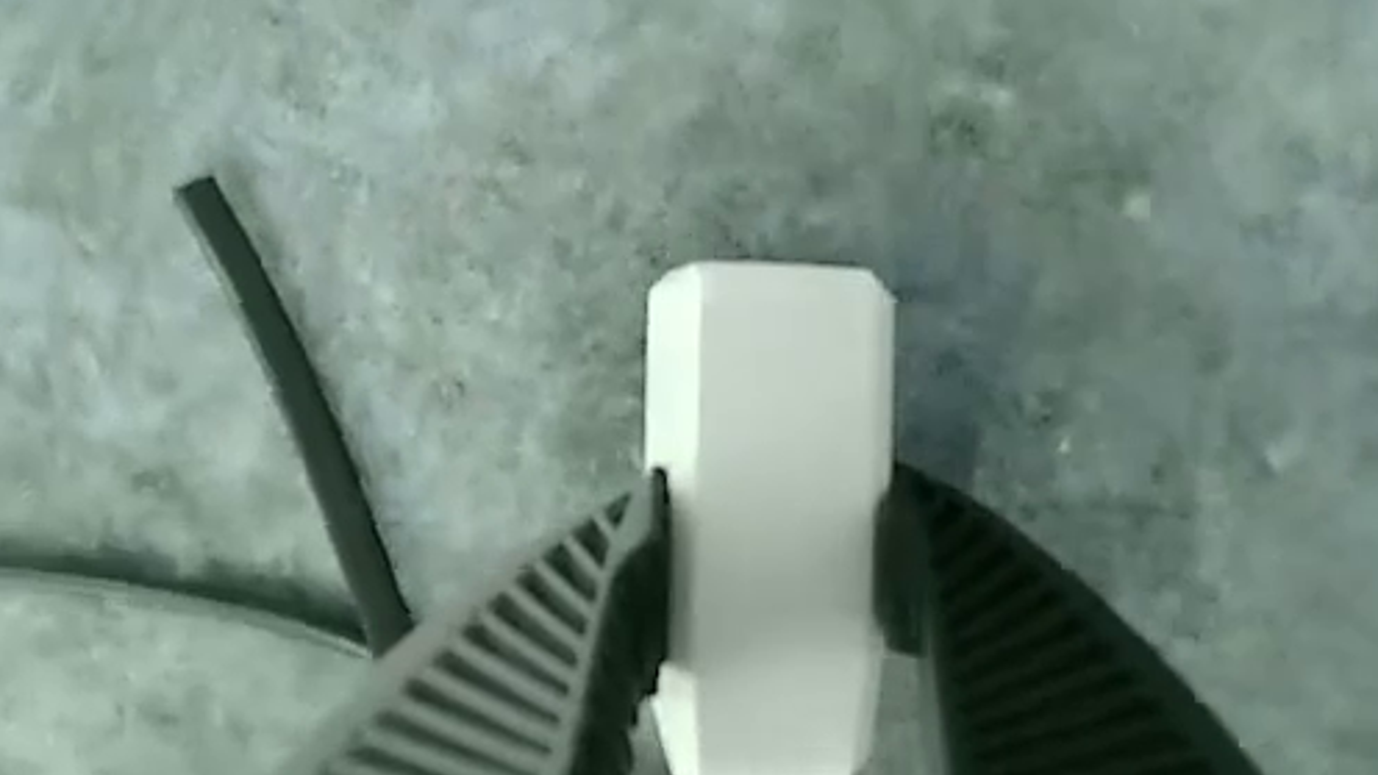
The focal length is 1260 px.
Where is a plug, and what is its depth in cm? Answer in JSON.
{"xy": [770, 473], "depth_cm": 12.0}
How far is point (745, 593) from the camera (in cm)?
11.9
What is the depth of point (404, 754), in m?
0.09
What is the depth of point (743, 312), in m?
0.12
